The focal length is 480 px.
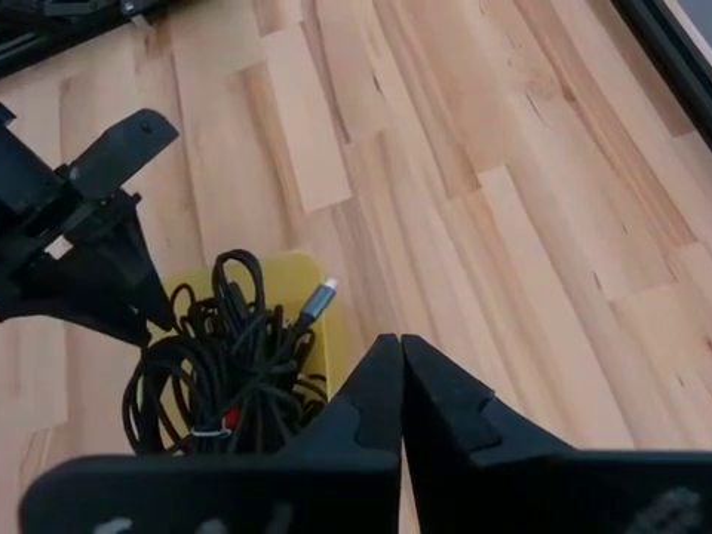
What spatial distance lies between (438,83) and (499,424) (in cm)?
39.6

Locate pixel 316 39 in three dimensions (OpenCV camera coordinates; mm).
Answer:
(-38, -219, 464)

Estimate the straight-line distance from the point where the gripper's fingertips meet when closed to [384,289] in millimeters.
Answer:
256

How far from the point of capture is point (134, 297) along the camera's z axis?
0.865 feet

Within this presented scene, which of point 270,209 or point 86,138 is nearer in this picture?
point 270,209

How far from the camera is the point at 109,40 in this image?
0.534 m

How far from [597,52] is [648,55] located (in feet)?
0.124

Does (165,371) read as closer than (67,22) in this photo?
Yes

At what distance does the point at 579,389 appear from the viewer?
1.027 ft

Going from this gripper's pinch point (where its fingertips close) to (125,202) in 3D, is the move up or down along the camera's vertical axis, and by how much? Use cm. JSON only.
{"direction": "up", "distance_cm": 5.5}

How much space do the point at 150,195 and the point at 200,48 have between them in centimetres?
17.0

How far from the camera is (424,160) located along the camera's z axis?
1.289ft

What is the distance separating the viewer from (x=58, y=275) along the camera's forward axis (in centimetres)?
23.9

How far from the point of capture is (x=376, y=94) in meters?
0.426

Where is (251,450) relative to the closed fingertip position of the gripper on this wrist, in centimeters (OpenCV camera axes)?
(-7.6, 9.4, 18.9)

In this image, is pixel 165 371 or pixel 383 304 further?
pixel 383 304

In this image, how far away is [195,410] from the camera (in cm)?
31.3

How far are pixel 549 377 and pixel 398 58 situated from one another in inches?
11.78

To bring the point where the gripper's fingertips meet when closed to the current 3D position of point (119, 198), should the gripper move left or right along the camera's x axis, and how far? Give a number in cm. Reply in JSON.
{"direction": "left", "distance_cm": 13.7}

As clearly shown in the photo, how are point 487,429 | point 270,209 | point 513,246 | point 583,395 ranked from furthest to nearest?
point 270,209
point 513,246
point 583,395
point 487,429

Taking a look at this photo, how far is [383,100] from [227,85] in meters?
0.160

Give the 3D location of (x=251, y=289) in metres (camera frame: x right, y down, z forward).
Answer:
(-0.083, 0.018, 0.381)

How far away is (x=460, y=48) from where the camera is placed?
0.422m

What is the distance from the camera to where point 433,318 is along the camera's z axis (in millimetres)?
349

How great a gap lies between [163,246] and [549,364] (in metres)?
0.326

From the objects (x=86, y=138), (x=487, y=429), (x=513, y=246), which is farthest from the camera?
(x=86, y=138)

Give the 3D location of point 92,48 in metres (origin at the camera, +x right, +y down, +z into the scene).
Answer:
(-0.294, -0.245, 0.537)
